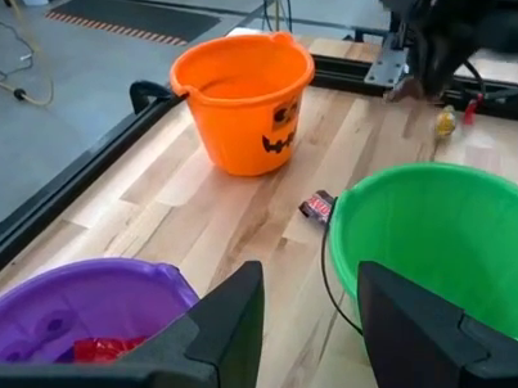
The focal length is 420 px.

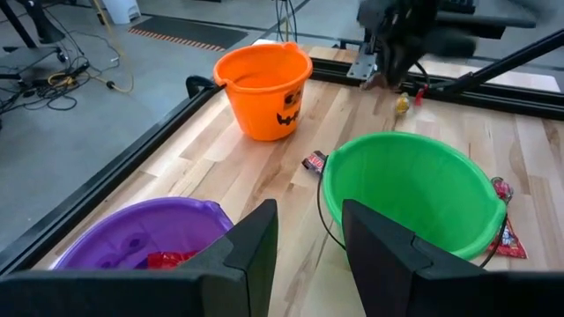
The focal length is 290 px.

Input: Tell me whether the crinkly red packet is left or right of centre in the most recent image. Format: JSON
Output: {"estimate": "left"}
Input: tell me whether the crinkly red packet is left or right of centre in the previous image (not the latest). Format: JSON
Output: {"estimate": "left"}
